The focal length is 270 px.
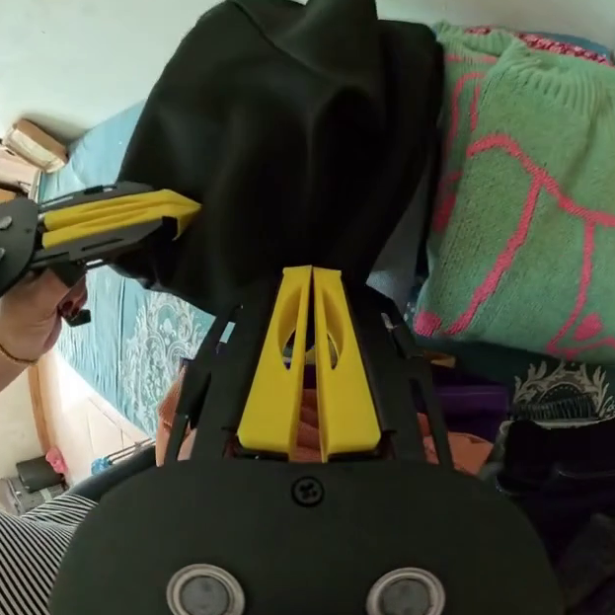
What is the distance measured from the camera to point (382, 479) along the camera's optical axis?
1.96 inches

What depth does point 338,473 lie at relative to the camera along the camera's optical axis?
2.02 inches

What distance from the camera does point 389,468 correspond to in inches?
2.03

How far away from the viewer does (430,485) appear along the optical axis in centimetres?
4.8

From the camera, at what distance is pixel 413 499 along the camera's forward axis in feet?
0.15

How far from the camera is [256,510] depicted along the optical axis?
1.78 inches

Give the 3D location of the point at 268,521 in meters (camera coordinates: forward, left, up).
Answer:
(0.044, 0.007, -0.041)

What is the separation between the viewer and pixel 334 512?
4.5cm

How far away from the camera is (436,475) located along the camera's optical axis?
4.9 cm

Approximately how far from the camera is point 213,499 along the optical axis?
46 millimetres
